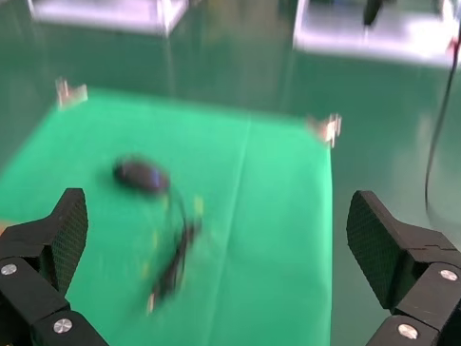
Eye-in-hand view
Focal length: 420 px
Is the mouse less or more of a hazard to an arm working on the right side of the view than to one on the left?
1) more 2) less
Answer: 2
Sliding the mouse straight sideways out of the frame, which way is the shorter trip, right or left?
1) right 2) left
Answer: 2
